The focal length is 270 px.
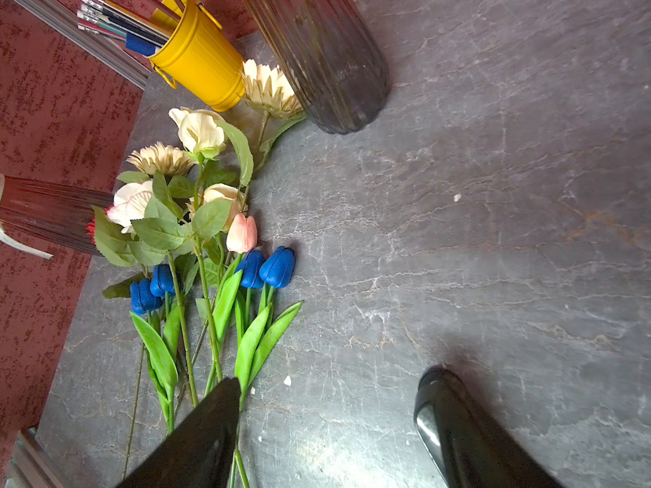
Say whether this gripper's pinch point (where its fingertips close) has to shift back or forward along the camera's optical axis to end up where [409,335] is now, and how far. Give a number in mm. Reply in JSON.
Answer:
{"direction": "forward", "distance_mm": 149}

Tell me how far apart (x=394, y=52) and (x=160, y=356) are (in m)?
0.445

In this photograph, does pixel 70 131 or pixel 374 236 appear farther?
pixel 70 131

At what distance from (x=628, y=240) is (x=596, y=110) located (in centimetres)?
10.0

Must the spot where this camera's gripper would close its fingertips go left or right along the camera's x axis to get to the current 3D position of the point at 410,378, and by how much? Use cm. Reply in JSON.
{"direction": "right", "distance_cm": 7.1}

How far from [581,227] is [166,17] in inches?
20.82

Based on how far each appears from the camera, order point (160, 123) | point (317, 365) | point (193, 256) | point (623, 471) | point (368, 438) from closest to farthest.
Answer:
point (623, 471) < point (368, 438) < point (317, 365) < point (193, 256) < point (160, 123)

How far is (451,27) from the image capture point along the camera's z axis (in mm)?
288

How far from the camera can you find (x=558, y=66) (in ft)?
0.760

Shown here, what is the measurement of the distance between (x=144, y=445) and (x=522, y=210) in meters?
0.511

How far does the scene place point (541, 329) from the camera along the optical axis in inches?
7.92

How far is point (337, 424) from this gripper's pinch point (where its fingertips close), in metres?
0.196

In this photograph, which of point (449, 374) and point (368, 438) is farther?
point (368, 438)

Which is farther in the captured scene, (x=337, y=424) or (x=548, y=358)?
(x=337, y=424)

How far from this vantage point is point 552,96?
0.750 feet

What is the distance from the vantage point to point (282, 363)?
301 mm

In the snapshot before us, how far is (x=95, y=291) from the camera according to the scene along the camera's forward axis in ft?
1.713

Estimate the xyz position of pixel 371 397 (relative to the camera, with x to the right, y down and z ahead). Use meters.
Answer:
(0.042, 0.129, 0.249)

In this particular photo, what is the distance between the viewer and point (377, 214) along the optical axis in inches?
11.18

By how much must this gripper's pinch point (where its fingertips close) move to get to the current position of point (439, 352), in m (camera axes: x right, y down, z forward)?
(0.093, 0.037, 0.134)

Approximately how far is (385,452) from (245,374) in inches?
6.08

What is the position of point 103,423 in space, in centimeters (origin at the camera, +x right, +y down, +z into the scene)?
(-33.3, 25.1, 42.5)

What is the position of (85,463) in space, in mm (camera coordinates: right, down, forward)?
(-358, 306, 425)

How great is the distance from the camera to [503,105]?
0.809 feet

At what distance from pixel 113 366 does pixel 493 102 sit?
1.998 feet

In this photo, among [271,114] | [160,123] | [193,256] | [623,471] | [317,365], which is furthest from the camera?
[160,123]

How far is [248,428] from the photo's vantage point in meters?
0.304
